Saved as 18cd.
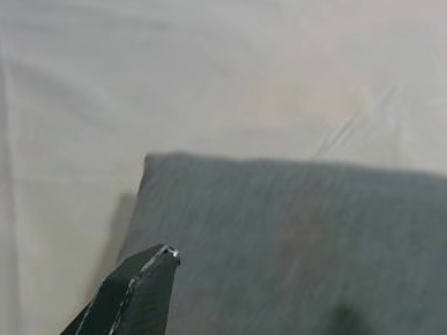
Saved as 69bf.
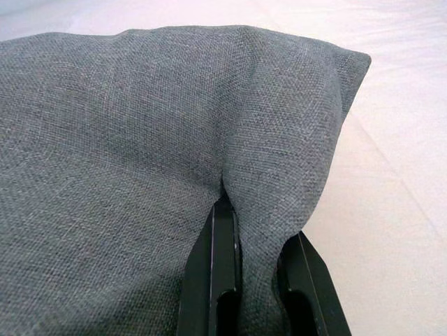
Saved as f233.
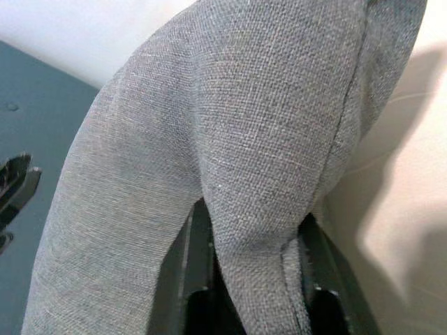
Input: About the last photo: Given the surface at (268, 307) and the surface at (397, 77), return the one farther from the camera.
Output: the surface at (397, 77)
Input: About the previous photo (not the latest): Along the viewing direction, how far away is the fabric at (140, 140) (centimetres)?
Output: 10.1 centimeters
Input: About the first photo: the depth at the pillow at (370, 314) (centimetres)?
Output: 12.6 centimeters
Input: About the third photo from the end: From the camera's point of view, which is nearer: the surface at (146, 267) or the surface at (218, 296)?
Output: the surface at (146, 267)
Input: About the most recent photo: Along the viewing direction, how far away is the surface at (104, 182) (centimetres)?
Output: 12.2 centimeters
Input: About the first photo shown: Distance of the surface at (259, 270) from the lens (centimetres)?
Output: 14.1 centimeters
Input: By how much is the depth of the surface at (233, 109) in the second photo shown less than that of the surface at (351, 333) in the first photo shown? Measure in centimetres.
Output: 2.5 centimeters
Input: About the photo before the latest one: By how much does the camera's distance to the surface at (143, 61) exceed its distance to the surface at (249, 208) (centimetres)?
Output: 3.4 centimeters
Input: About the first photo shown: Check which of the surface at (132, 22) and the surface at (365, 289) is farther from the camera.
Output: the surface at (132, 22)
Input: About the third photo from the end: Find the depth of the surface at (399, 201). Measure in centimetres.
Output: 15.8 centimeters
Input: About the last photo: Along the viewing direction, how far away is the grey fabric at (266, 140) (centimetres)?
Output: 7.0 centimeters
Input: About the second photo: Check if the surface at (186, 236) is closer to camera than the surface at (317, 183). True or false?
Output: false
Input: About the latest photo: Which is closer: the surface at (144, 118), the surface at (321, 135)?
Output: the surface at (321, 135)
